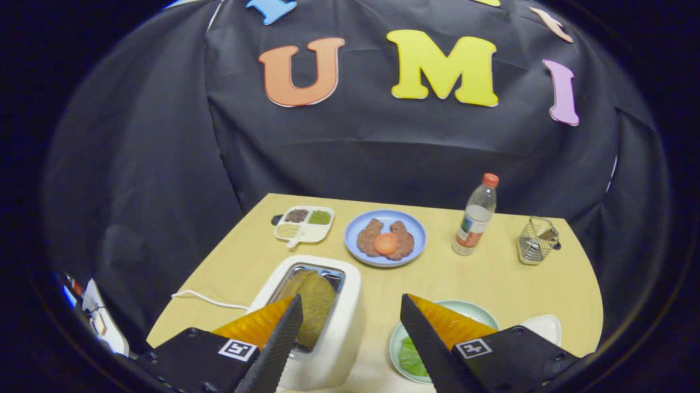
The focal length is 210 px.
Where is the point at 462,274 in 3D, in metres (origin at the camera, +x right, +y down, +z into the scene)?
(0.257, 0.200, 0.401)

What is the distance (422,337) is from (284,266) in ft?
0.726

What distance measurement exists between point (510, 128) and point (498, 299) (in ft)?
1.997

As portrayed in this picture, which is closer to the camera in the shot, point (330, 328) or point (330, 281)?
point (330, 328)

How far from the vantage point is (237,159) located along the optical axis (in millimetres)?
798

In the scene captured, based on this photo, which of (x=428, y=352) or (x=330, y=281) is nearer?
(x=428, y=352)

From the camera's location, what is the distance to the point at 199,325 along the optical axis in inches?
10.42

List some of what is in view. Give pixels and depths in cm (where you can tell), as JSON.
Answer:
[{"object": "pale green plate", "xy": [476, 309], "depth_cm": 28.2}, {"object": "wooden table", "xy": [506, 282], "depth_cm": 34.7}, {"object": "blue plate", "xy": [385, 238], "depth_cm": 49.5}, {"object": "wire basket", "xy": [537, 240]}, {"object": "white cord", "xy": [207, 299]}, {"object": "white toaster", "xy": [335, 340], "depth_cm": 16.1}]

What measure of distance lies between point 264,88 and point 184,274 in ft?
3.036

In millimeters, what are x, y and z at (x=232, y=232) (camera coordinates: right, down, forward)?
(-367, 125, 576)

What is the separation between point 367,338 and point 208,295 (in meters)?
0.365

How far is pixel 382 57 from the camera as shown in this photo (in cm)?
52.3

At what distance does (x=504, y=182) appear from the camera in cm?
63.4

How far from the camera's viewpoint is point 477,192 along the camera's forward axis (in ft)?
1.237

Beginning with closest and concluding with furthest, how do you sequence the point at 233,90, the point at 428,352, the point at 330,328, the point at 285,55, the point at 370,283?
1. the point at 428,352
2. the point at 330,328
3. the point at 370,283
4. the point at 285,55
5. the point at 233,90

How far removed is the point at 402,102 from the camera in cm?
60.1

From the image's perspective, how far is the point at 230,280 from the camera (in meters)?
0.402

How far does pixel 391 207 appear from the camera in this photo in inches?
25.87
